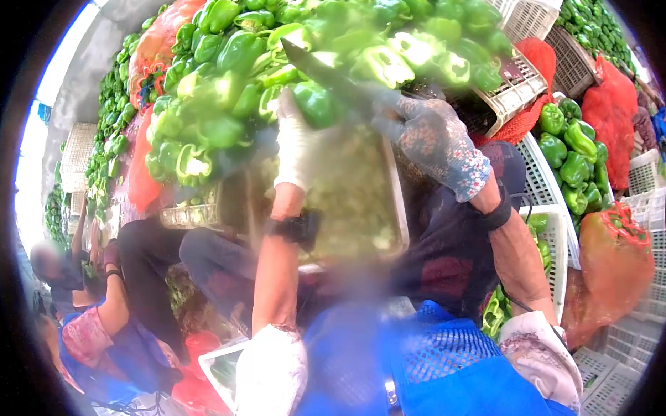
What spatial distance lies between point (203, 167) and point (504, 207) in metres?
0.519

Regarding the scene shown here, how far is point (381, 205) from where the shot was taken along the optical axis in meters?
0.575

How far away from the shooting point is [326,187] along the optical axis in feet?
1.827

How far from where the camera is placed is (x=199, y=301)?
2.785 feet

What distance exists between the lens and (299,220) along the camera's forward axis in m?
0.303

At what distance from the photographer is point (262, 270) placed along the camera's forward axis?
28.2cm

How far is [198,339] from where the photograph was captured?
0.700m

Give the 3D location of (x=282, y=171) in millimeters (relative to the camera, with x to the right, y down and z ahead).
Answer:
(-71, -51, 303)

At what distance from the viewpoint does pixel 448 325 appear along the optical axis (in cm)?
28.5

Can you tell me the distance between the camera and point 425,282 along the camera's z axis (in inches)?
11.87

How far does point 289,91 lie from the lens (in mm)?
322

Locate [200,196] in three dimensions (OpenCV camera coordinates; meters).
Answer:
(-0.332, -0.031, 0.478)

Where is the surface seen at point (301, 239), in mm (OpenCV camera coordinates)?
(-45, 43, 304)

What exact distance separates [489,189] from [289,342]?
0.866 feet

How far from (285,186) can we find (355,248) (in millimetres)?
284
